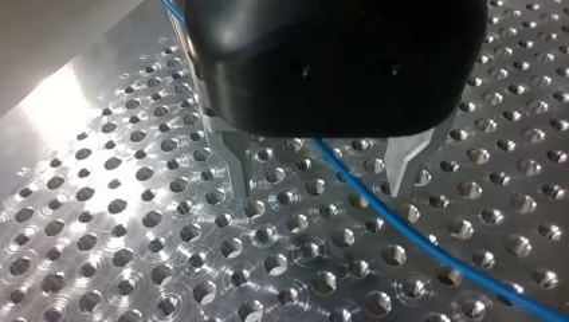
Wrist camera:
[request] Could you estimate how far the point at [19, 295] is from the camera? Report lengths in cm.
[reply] Somewhere near 16.3 centimetres.
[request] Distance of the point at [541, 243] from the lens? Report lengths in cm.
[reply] The depth is 15.2 centimetres.
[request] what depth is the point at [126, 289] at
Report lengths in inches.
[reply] Maybe 6.3 inches.
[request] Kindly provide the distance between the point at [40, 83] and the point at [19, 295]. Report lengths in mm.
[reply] I get 150 millimetres.
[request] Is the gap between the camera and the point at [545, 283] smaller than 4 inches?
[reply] no
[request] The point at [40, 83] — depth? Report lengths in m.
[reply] It's about 0.258 metres away.
